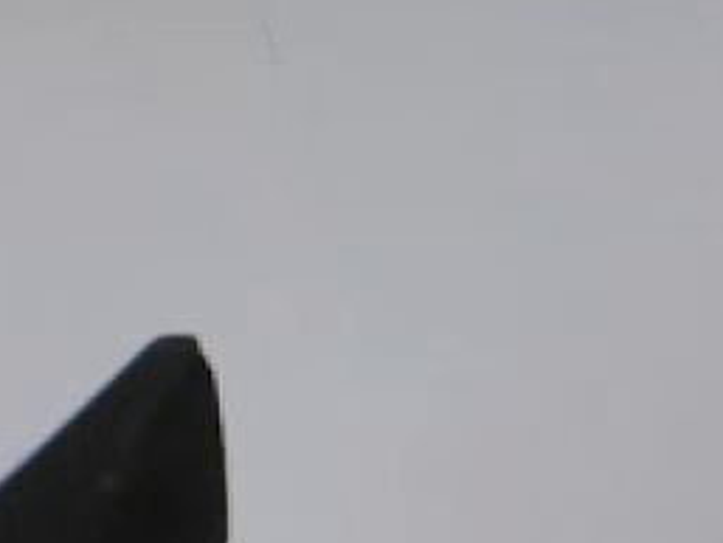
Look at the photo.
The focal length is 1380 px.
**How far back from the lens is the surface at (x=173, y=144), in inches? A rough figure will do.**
17

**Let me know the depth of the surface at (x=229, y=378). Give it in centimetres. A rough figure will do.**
39

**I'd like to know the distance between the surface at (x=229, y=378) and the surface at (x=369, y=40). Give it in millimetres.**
125

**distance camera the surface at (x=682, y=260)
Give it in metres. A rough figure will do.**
0.38

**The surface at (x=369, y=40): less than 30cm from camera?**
Nope

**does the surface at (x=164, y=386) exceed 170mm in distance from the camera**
Nope

